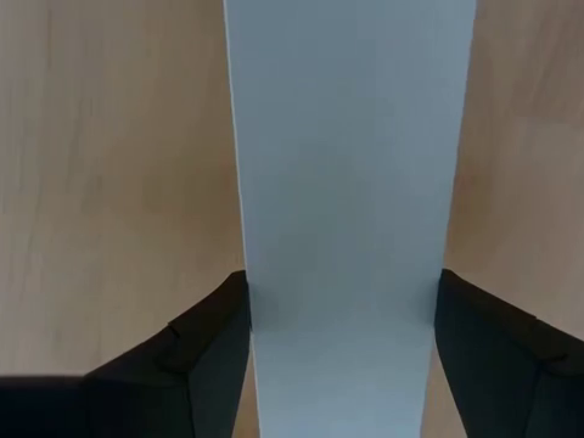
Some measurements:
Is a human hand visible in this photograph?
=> No, none is visible.
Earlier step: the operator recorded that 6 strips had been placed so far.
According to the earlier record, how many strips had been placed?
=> 6 strips
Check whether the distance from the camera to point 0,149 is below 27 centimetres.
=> Yes
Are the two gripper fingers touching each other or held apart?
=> The two gripper fingers are held apart.
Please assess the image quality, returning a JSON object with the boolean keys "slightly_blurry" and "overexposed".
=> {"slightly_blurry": true, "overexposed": false}
